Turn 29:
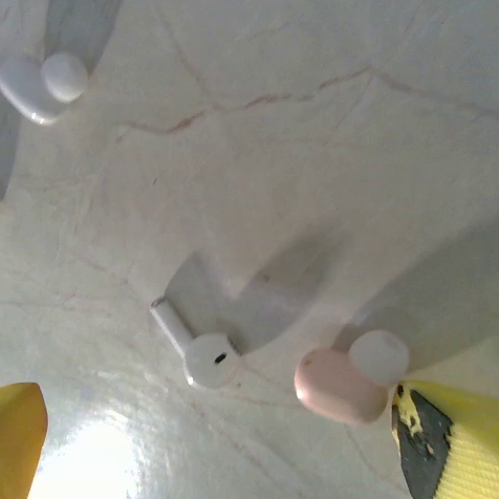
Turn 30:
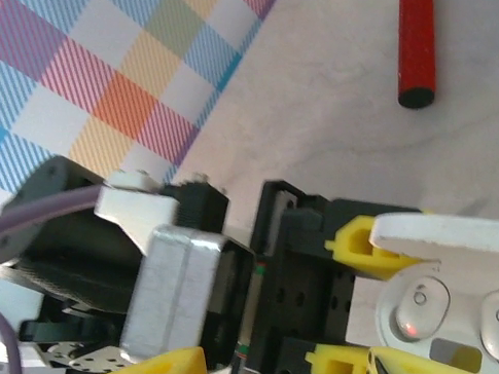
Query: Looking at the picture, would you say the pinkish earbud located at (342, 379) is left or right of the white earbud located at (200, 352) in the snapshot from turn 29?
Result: right
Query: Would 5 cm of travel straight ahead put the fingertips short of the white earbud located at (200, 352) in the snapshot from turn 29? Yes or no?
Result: no
